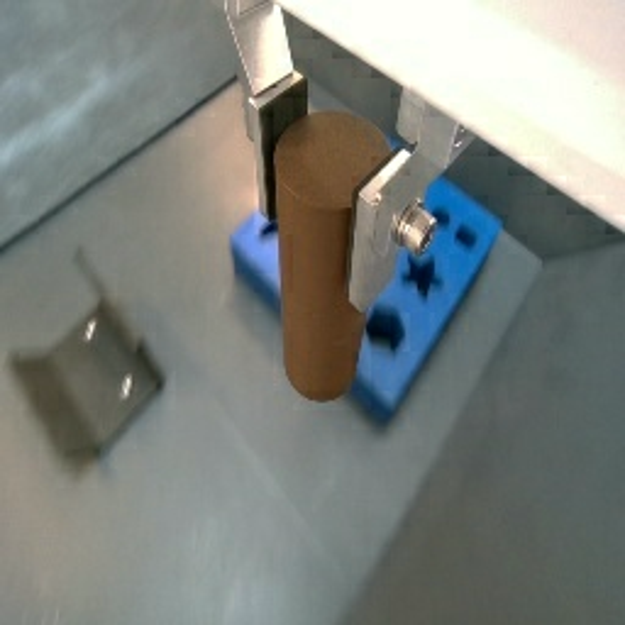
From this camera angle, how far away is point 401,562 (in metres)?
0.329

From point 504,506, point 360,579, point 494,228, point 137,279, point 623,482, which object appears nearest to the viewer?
point 623,482

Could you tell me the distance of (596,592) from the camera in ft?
0.752

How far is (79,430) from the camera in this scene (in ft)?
1.244

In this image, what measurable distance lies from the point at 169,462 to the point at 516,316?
0.410 meters

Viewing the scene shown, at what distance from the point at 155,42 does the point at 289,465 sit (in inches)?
19.82

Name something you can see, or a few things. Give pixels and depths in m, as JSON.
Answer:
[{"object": "blue board", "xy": [399, 362], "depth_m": 0.374}]

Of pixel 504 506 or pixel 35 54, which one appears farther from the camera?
pixel 35 54

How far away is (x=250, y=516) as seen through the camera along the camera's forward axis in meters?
0.365

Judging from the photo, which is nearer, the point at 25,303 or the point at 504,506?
the point at 504,506

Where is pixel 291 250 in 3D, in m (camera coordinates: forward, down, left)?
(0.136, -0.017, 0.005)

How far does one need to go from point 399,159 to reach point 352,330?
0.071 m

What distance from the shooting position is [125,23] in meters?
0.544

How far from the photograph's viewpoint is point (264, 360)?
16.93 inches

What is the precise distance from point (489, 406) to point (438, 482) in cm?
8.1

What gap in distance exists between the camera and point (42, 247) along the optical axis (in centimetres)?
49.2

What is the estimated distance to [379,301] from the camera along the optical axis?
15.80 inches

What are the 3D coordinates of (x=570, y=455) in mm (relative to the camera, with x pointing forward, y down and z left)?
(296, 84, -208)
